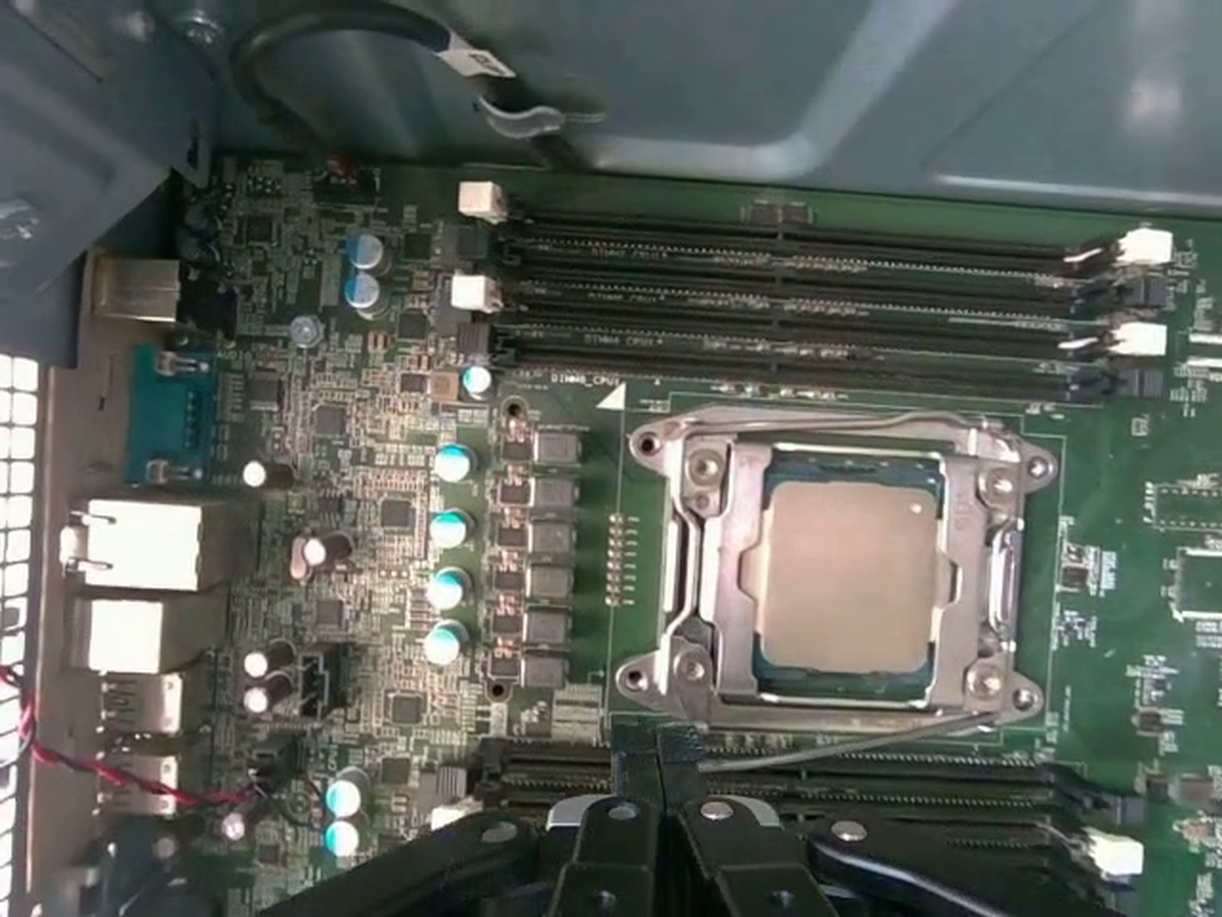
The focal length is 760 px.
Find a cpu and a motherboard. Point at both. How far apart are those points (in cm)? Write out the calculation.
Cpu: pixel (852, 579), depth ≈ 17.6 cm
Motherboard: pixel (382, 476), depth ≈ 18.1 cm
Difference in the image plane ≈ 11.4 cm
Depth difference = 18.1 − 17.6 = 0.5 cm
Distance = √(difference in the image plane² + depth difference²) = √(11.4² + 0.5²) = 11.4 cm
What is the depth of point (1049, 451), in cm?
18.5
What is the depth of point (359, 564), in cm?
18.1
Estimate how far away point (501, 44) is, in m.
0.138
